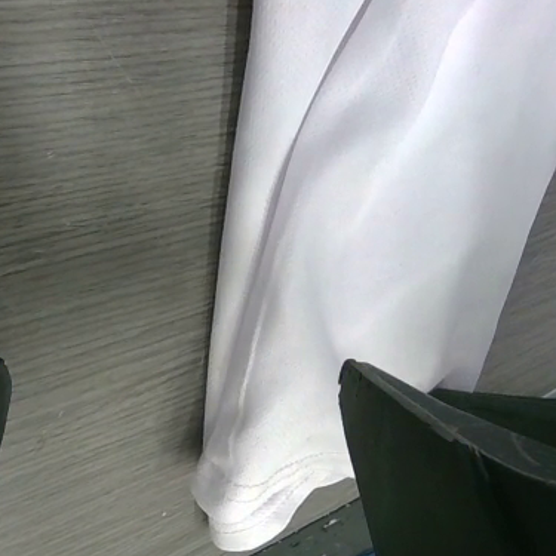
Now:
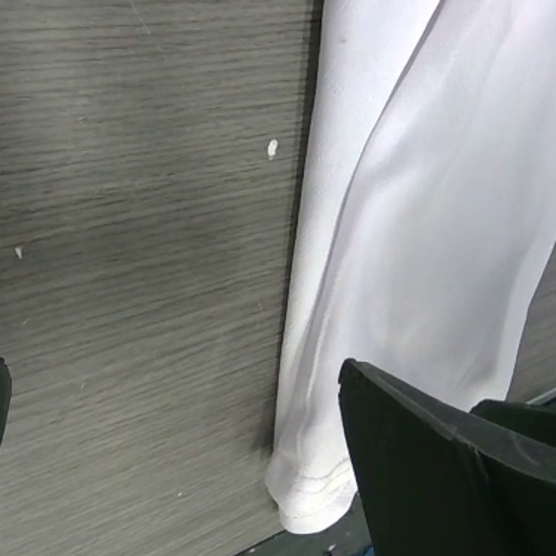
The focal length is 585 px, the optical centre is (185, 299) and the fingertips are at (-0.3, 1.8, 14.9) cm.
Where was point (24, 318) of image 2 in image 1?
[0, 349]
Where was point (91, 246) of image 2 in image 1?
[65, 278]
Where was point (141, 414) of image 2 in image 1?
[122, 438]
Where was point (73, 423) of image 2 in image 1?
[52, 450]
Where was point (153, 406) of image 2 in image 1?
[134, 431]
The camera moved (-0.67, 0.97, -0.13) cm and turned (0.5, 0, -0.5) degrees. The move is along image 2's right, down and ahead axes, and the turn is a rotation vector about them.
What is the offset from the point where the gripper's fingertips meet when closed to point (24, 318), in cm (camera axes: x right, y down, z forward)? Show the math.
Same point in image 1: (0, 349)
Lens distortion: small
With the camera's turn undone = (0, 349) rotated by (-0.5, 0, 0.5) degrees = (-1, 353)
Parallax in y = 353 − 318 = 35 px
Pixels from centre = 353 − 299 = 54 px
Depth = (focal length × move down − pixels from centre × move ahead) / parallax = (585 × 0.97 − 54 × (-0.13)) / 35 = (567.45 − (-7.02)) / 35 = 574.47 / 35 = 16.4 cm
Right of the camera = (x − centre x) × depth / focal length = (24 − 185) × 16.4 / 585 = -4.5 cm
Down from the camera = (y − centre y) × depth / focal length = (318 − 299) × 16.4 / 585 = 0.5 cm
Offset = (right, down, depth) − fingertips = (-4.5, 0.5, 16.4) − (-0.3, 1.8, 14.9) = (-4.2, -1.3, 1.5) cm
Between the fingers? no
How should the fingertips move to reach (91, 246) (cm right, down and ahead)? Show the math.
Same point in image 1: (65, 278)
Lens distortion: small
With the camera's turn undone = (65, 278) rotated by (-0.5, 0, 0.5) degrees = (65, 282)
Parallax in y = 282 − 246 = 36 px
Pixels from centre = 282 − 299 = -17 px
Depth = (focal length × move down − pixels from centre × move ahead) / parallax = (585 × 0.97 − (-17) × (-0.13)) / 36 = (567.45 − 2.21) / 36 = 565.24 / 36 = 15.7 cm
Right of the camera = (x − centre x) × depth / focal length = (91 − 185) × 15.7 / 585 = -2.5 cm
Down from the camera = (y − centre y) × depth / focal length = (246 − 299) × 15.7 / 585 = -1.4 cm
Offset = (right, down, depth) − fingertips = (-2.5, -1.4, 15.7) − (-0.3, 1.8, 14.9) = (-2.2, -3.2, 0.8) cm
Between the fingers? no
